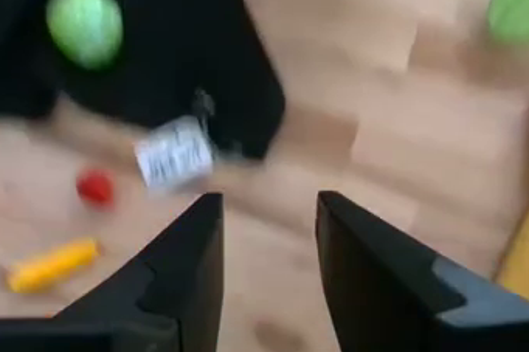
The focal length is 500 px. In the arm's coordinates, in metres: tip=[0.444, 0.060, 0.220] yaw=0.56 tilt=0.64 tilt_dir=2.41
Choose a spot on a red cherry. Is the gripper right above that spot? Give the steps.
Red cherry: pixel (96, 188)
Going straight down, the gripper lands at: (315, 242)
Gap right in the picture: about -0.144 m
Gap up in the picture: about 0.036 m
Picture right, in the arm's axes = (cos(yaw), sin(yaw)) = (cos(0.56), sin(0.56)) = (0.847, 0.531)
Picture up, in the arm's axes = (-sin(yaw), cos(yaw)) = (-0.531, 0.847)
Move = gap right * picture right + gap up * picture up = -0.144 * (0.847, 0.531) + 0.036 * (-0.531, 0.847) = (-0.141, -0.046) m
Goal = tip + move = (0.444, 0.060) + (-0.141, -0.046) = (0.303, 0.014) m
Length of the move = sqrt((-0.141)^2 + (-0.046)^2) = 0.148 m
Lined up (within 0.02 m)? 0.148 >= 0.02, so no
